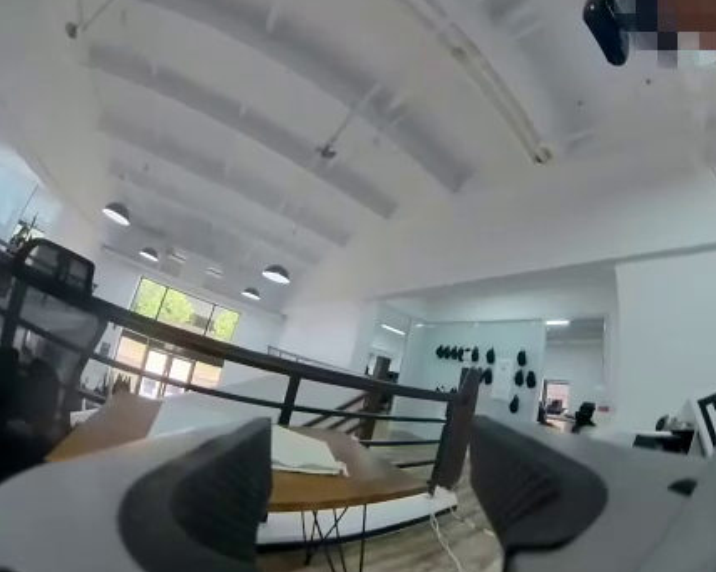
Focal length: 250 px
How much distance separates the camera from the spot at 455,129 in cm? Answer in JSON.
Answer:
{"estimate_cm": 252}
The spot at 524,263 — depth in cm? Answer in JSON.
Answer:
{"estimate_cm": 207}
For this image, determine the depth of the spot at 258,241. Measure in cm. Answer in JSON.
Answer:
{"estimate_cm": 596}
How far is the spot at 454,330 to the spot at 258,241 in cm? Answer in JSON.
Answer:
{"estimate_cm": 492}
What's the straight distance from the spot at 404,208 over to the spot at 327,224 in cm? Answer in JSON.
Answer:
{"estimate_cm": 181}
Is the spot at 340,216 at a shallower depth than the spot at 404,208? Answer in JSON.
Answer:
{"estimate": false}
